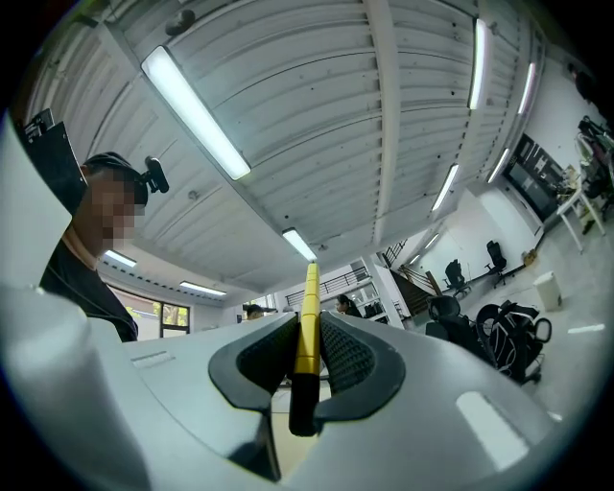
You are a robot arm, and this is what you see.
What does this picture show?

It shows a wide-angle view of a gripper holding a yellow and black object in a bright indoor workspace, with a person on the left.

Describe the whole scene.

A gripper with dark, textured fingers holds a yellow and black stick-like object in a large room with a white ribbed ceiling and bright strip lights. On the left is a person in dark clothing and a dark cap with a small device attached at the front. Dark chairs and a black bag-like item can be seen on the right.

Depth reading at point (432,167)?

Approximately 2.04 m

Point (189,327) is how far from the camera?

Approximately 3.36 m

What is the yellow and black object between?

The gripper's two fingers

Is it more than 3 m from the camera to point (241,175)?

No

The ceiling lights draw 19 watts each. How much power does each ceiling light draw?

19 watts

